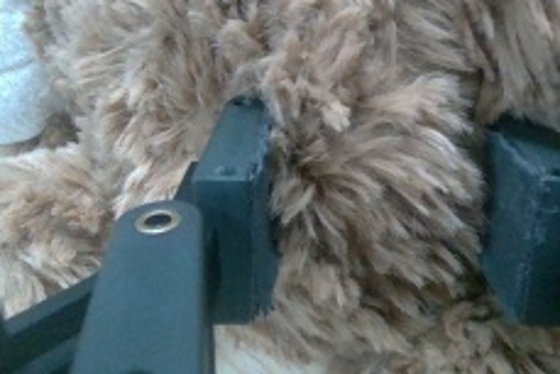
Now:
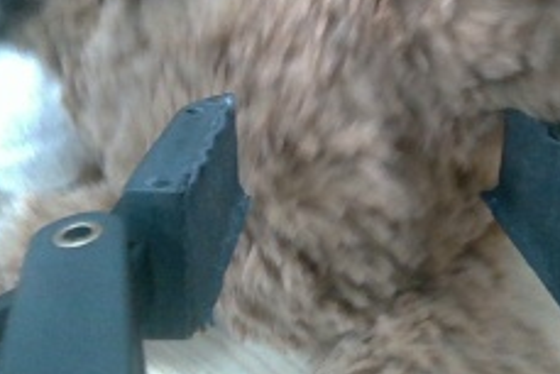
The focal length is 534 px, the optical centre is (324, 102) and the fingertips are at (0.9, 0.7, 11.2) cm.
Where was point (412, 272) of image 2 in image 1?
[475, 272]
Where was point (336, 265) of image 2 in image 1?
[377, 261]
